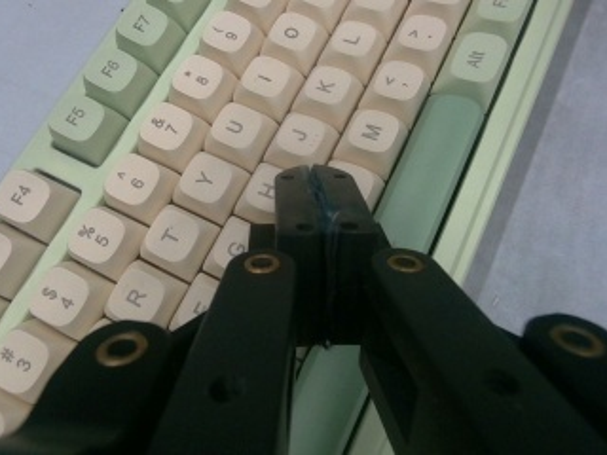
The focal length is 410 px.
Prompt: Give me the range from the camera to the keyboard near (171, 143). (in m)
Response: About 0.121 m.

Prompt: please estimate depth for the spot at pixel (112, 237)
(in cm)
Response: About 11.3 cm.

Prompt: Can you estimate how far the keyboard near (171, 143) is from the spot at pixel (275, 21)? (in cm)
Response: About 5.3 cm.

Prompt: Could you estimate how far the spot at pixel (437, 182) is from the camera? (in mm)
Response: About 114 mm.

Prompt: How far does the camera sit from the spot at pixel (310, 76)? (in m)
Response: About 0.128 m.

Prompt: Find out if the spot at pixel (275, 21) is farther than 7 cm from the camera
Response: Yes.

